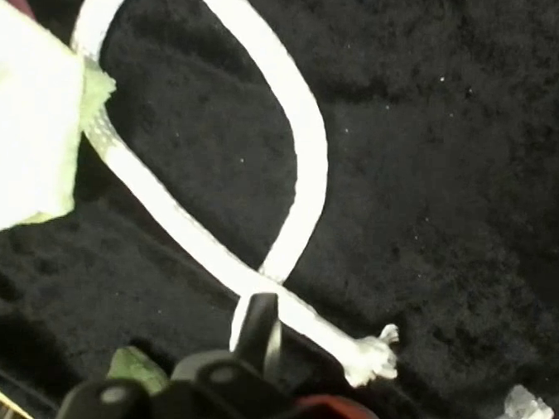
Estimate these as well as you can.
**Question:** The surface at column 287, row 186 — depth in m? Number only.
**Answer:** 0.289

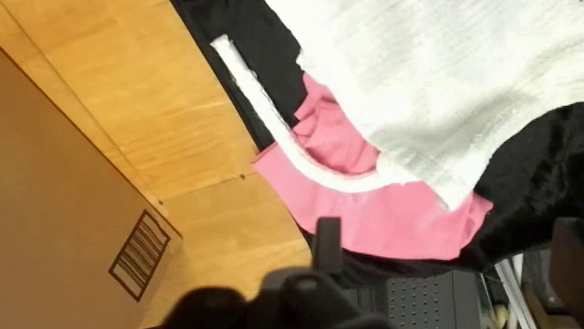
**Question:** The surface at column 332, row 315 — depth in m? Number only.
**Answer:** 0.106

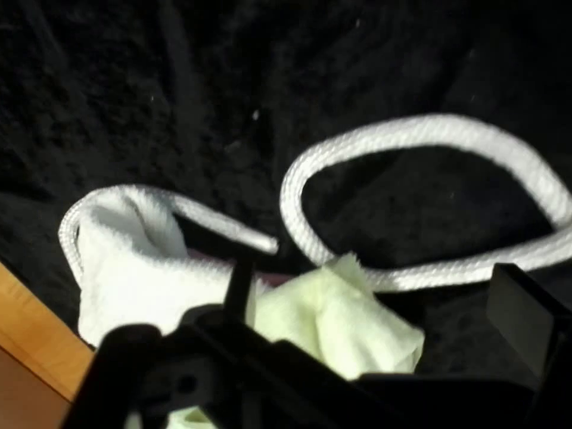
**Question:** The pale cloth near column 338, row 321 — depth in m? Number only.
**Answer:** 0.247

